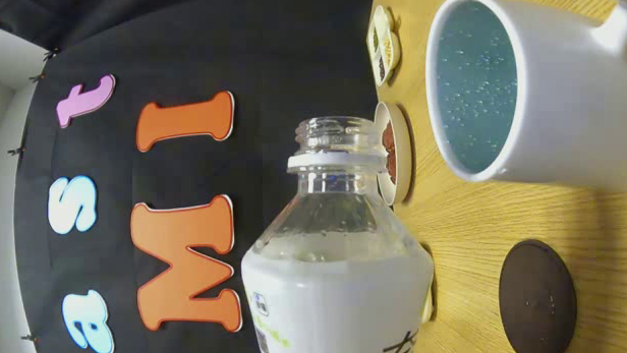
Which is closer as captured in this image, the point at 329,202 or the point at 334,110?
the point at 329,202

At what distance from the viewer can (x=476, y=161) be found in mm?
103

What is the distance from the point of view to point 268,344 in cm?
8.6

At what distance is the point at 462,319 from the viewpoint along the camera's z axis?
307 mm

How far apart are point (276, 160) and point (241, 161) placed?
3.31 inches

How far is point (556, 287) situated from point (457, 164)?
145 mm

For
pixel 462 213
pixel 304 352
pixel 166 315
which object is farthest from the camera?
pixel 166 315

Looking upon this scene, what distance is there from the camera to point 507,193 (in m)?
0.24

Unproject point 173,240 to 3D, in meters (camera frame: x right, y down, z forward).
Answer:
(-0.340, 0.162, 0.743)

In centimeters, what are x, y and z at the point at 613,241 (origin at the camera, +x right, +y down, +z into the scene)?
(15.6, 2.7, 11.9)

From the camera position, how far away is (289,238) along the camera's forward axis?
0.09 metres

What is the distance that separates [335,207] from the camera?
0.314 ft

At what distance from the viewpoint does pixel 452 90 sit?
0.383ft

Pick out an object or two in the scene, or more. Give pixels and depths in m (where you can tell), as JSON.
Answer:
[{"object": "clear plastic bottle", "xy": [338, 314]}, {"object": "dark round coaster", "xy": [537, 302], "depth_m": 0.177}, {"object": "white cup", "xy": [592, 112], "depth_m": 0.069}]

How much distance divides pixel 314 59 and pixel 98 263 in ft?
2.84

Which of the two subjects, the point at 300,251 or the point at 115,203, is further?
the point at 115,203

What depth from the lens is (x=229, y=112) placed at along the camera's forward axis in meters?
0.83

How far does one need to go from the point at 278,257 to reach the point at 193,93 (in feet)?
2.93
